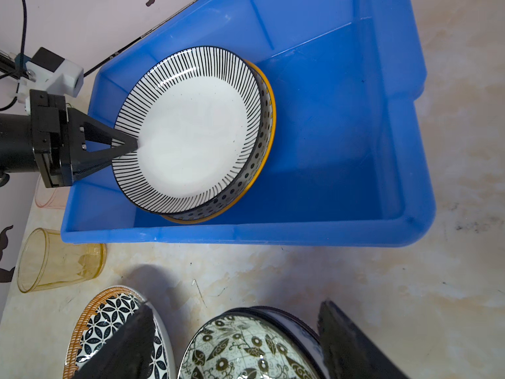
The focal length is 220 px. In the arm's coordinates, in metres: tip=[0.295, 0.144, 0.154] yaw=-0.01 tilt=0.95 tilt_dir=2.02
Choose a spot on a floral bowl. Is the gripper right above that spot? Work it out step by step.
Floral bowl: pixel (250, 356)
Where the gripper would land: (310, 292)
Error right in the image ~ -0.042 m
Error up in the image ~ -0.043 m
Image right, in the arm's axes = (cos(yaw), sin(yaw)) = (cos(-0.01), sin(-0.01)) = (1.000, -0.010)
Image up, in the arm's axes = (-sin(yaw), cos(yaw)) = (0.010, 1.000)
Move = error right * image right + error up * image up = -0.042 * (1.000, -0.010) + (-0.043) * (0.010, 1.000) = (-0.042, -0.043) m
Target = tip + move = (0.295, 0.144) + (-0.042, -0.043) = (0.253, 0.101) m
Length of the move = sqrt((-0.042)**2 + (-0.043)**2) = 0.060 m
Lined up (within 0.02 m)? 0.060 >= 0.02, so no
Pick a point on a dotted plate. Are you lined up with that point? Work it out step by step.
Dotted plate: pixel (257, 164)
Where the gripper would land: (310, 292)
Error right in the image ~ -0.030 m
Error up in the image ~ 0.114 m
Image right, in the arm's axes = (cos(yaw), sin(yaw)) = (cos(-0.01), sin(-0.01)) = (1.000, -0.010)
Image up, in the arm's axes = (-sin(yaw), cos(yaw)) = (0.010, 1.000)
Move = error right * image right + error up * image up = -0.030 * (1.000, -0.010) + 0.114 * (0.010, 1.000) = (-0.029, 0.114) m
Target = tip + move = (0.295, 0.144) + (-0.029, 0.114) = (0.266, 0.258) m
Length of the move = sqrt((-0.029)**2 + 0.114**2) = 0.118 m
Lined up (within 0.02 m)? 0.118 >= 0.02, so no
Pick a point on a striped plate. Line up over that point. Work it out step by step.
Striped plate: pixel (192, 130)
Where the gripper would land: (310, 292)
Error right in the image ~ -0.124 m
Error up in the image ~ 0.185 m
Image right, in the arm's axes = (cos(yaw), sin(yaw)) = (cos(-0.01), sin(-0.01)) = (1.000, -0.010)
Image up, in the arm's axes = (-sin(yaw), cos(yaw)) = (0.010, 1.000)
Move = error right * image right + error up * image up = -0.124 * (1.000, -0.010) + 0.185 * (0.010, 1.000) = (-0.122, 0.186) m
Target = tip + move = (0.295, 0.144) + (-0.122, 0.186) = (0.173, 0.330) m
Length of the move = sqrt((-0.122)**2 + 0.186**2) = 0.222 m
Lined up before moving (within 0.02 m)? 0.222 >= 0.02, so no
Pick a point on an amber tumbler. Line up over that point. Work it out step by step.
Amber tumbler: pixel (59, 260)
Where the gripper would land: (310, 292)
Error right in the image ~ -0.324 m
Error up in the image ~ 0.032 m
Image right, in the arm's axes = (cos(yaw), sin(yaw)) = (cos(-0.01), sin(-0.01)) = (1.000, -0.010)
Image up, in the arm's axes = (-sin(yaw), cos(yaw)) = (0.010, 1.000)
Move = error right * image right + error up * image up = -0.324 * (1.000, -0.010) + 0.032 * (0.010, 1.000) = (-0.324, 0.035) m
Target = tip + move = (0.295, 0.144) + (-0.324, 0.035) = (-0.029, 0.179) m
Length of the move = sqrt((-0.324)**2 + 0.035**2) = 0.326 m
Lined up before moving (within 0.02 m)? 0.326 >= 0.02, so no
